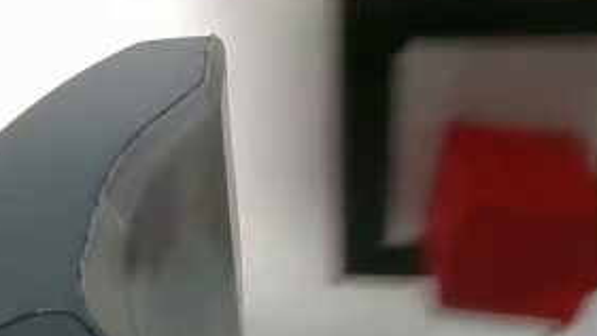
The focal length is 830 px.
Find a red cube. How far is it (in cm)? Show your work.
Location: (525, 226)
Opposite edges: (513, 313), (538, 132)
Size in pixels = √((538 − 513)² + (313 − 132)²) = 183 px
True size ≈ 5.1 cm
Distance from the camera = focal length × true size ÷ size in pixels = 830 × 5.1 ÷ 183 = 23.1 cm
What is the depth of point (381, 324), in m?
0.29
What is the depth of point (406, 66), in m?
0.23
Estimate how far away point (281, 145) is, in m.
0.25
